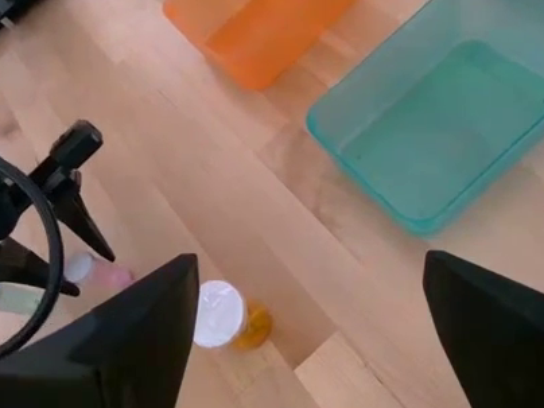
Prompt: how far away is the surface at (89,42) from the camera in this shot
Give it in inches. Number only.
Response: 22.8

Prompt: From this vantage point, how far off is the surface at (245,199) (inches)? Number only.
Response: 16.1

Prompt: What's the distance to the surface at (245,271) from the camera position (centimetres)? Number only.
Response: 38.1

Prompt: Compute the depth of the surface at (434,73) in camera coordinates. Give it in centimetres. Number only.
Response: 38.6

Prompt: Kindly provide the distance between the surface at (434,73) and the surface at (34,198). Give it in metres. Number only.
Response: 0.334

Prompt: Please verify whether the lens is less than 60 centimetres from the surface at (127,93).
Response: Yep.

